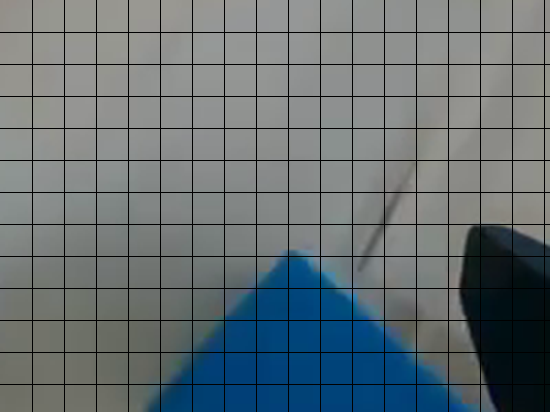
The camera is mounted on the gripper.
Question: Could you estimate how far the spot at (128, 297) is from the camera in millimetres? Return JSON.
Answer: {"result_mm": 137}

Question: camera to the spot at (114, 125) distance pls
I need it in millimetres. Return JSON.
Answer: {"result_mm": 139}

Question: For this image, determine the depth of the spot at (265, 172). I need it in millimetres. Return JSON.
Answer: {"result_mm": 144}

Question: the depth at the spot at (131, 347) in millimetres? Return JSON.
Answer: {"result_mm": 137}

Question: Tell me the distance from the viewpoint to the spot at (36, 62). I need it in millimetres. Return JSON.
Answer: {"result_mm": 136}

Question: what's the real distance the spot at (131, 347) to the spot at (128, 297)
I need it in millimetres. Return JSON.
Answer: {"result_mm": 7}

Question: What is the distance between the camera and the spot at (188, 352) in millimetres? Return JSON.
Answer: {"result_mm": 139}

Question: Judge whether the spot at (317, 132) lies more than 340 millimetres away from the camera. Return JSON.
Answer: {"result": false}

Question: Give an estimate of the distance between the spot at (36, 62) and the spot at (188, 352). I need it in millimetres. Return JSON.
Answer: {"result_mm": 51}

